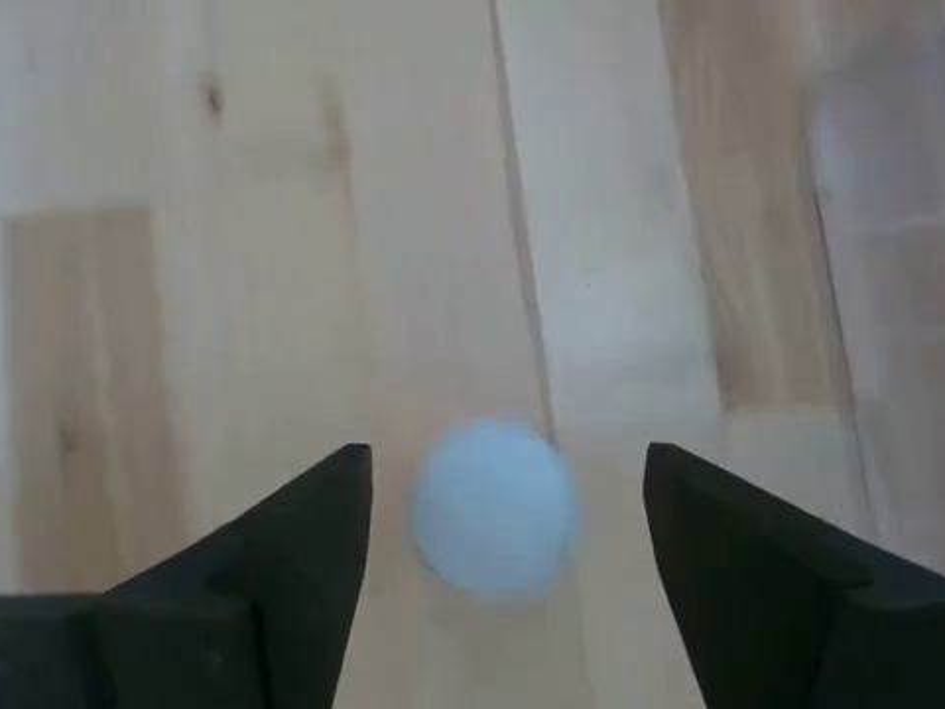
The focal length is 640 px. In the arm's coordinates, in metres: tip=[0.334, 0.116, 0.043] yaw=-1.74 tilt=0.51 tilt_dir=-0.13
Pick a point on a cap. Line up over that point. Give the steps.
Cap: pixel (493, 505)
Going straight down, the gripper lands at: (498, 466)
Offset right in the image ≈ -0.001 m
Offset up in the image ≈ -0.005 m
Image right, in the arm's axes = (cos(yaw), sin(yaw)) = (cos(-1.74), sin(-1.74)) = (-0.168, -0.986)
Image up, in the arm's axes = (-sin(yaw), cos(yaw)) = (0.986, -0.168)
Move = offset right · image right + offset up · image up = -0.001 · (-0.168, -0.986) + (-0.005) · (0.986, -0.168) = (-0.005, 0.002) m
Target = tip + move = (0.334, 0.116) + (-0.005, 0.002) = (0.329, 0.118) m
Distance to move = √((-0.005)² + 0.002²) = 0.005 m
Lined up before moving (within 0.02 m)? 0.005 < 0.02, so yes
